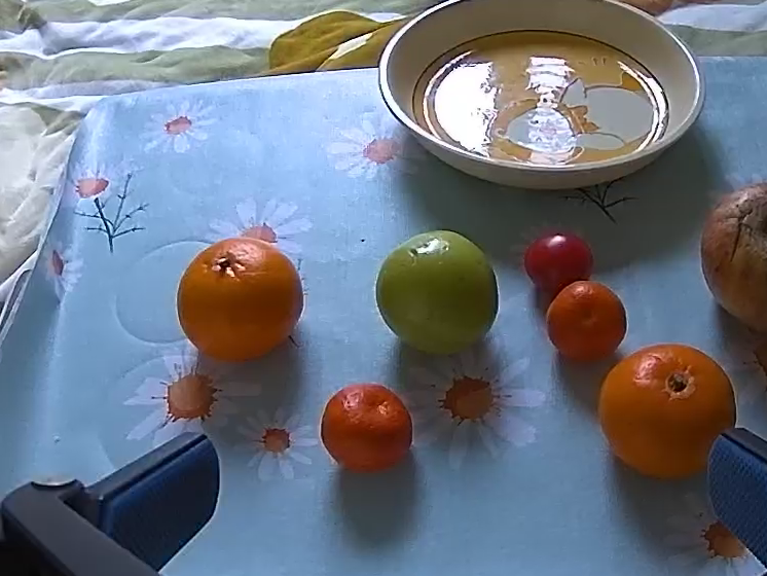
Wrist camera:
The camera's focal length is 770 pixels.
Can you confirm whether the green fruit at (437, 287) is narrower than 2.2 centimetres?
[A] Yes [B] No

[B]

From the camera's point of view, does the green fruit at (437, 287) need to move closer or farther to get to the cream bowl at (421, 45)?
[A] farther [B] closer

[A]

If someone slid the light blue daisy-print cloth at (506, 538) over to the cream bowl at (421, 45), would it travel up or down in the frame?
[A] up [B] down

[A]

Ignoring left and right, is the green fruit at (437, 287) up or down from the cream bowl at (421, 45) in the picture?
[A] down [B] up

[A]

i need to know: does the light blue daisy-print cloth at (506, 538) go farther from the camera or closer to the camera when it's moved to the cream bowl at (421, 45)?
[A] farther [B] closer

[A]

